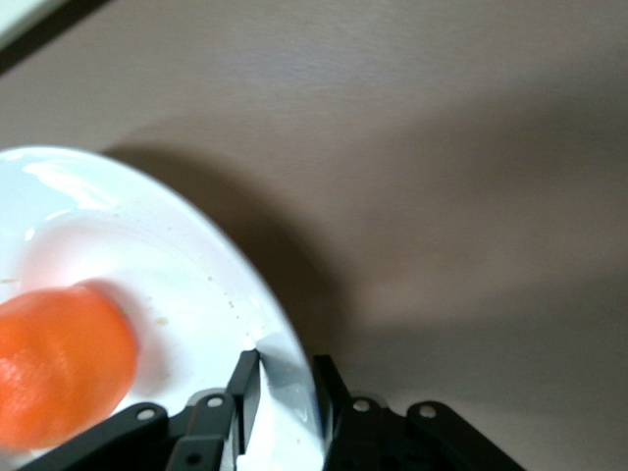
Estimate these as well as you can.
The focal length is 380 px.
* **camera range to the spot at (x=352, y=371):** 16 cm
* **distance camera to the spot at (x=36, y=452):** 19 cm
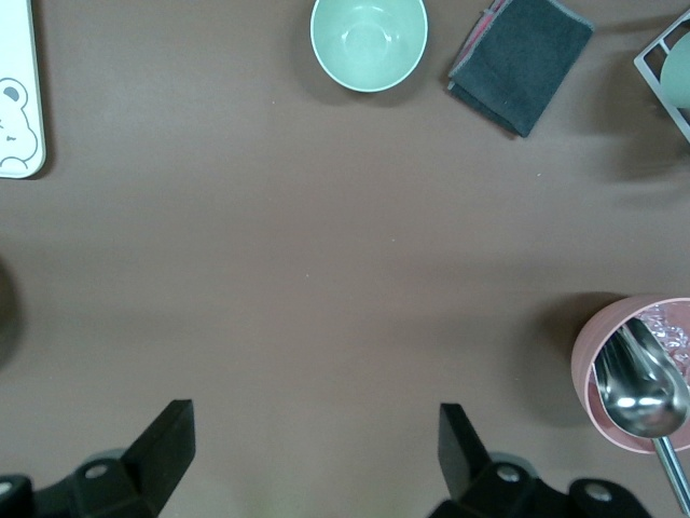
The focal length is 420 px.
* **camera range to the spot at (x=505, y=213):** 52 cm
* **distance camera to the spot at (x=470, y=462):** 11 cm
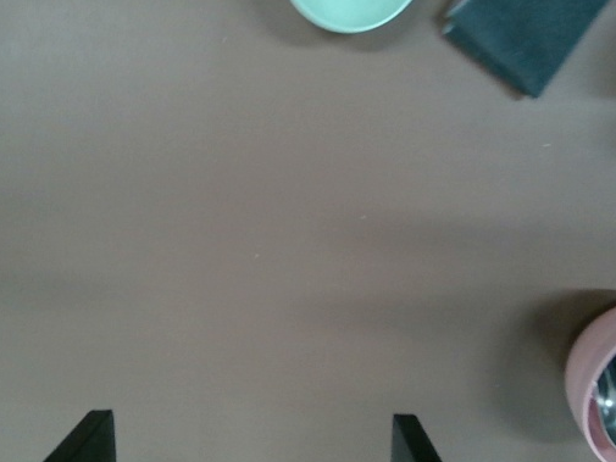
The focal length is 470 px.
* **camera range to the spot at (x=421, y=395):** 55 cm
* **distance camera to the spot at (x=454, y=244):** 51 cm
